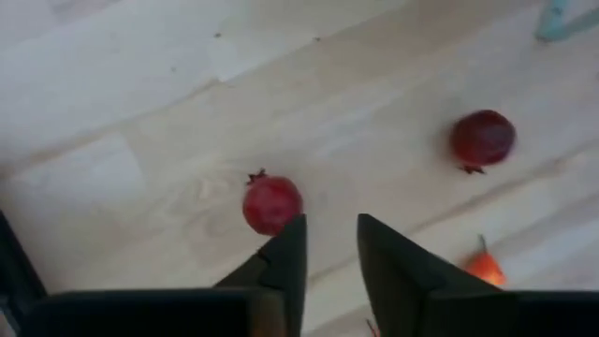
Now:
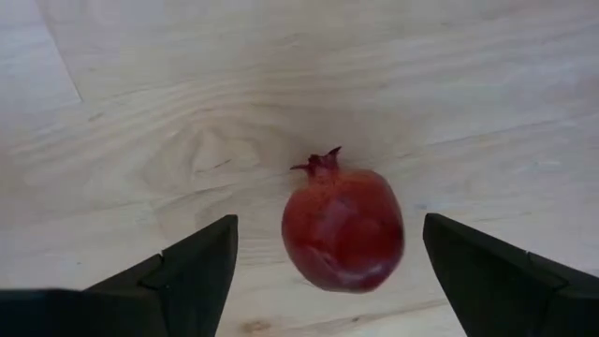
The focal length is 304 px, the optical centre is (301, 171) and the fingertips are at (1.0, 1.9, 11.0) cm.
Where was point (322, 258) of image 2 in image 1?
[257, 212]
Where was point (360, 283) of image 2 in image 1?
[277, 219]
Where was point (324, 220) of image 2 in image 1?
[258, 196]
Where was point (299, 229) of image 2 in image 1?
[248, 203]
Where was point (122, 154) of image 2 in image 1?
[163, 199]
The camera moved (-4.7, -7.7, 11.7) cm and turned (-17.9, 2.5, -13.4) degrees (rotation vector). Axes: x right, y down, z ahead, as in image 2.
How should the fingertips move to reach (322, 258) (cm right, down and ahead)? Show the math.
Same point in image 1: (257, 212)
Lens distortion: small
With the camera's turn undone = (257, 212) rotated by (17.9, -2.5, 13.4) degrees = (246, 104)
Parallax in y = 104 - 258 = -154 px
Pixels from centre = 104 - 171 = -67 px
Depth = (focal length · move down - pixels from centre · move ahead) / parallax = (304 · (-7.7) - (-67) · 11.7) / (-154) = (-2340.8 - (-783.9)) / (-154) = -1556.9 / (-154) = 10.1 cm
Right of the camera = (x - centre x) · depth / focal length = (322 - 301) · 10.1 / 304 = 0.7 cm
Down from the camera = (y - centre y) · depth / focal length = (258 - 171) · 10.1 / 304 = 2.9 cm
From the fingertips = (right, down, depth) - fingertips = (0.7, 2.9, 10.1) - (1.0, 1.9, 11.0) = (-0.3, 1.0, -0.9) cm
Would the fingertips close on that exact spot? yes
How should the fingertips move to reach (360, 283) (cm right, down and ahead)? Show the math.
Same point in image 1: (277, 219)
Lens distortion: small
With the camera's turn undone = (277, 219) rotated by (17.9, -2.5, 13.4) degrees = (264, 116)
Parallax in y = 116 - 283 = -167 px
Pixels from centre = 116 - 171 = -55 px
Depth = (focal length · move down - pixels from centre · move ahead) / parallax = (304 · (-7.7) - (-55) · 11.7) / (-167) = (-2340.8 - (-643.5)) / (-167) = -1697.3 / (-167) = 10.2 cm
Right of the camera = (x - centre x) · depth / focal length = (360 - 301) · 10.2 / 304 = 2.0 cm
Down from the camera = (y - centre y) · depth / focal length = (283 - 171) · 10.2 / 304 = 3.8 cm
From the fingertips = (right, down, depth) - fingertips = (2.0, 3.8, 10.2) - (1.0, 1.9, 11.0) = (1.0, 1.9, -0.8) cm
Would the fingertips close on that exact spot? maybe
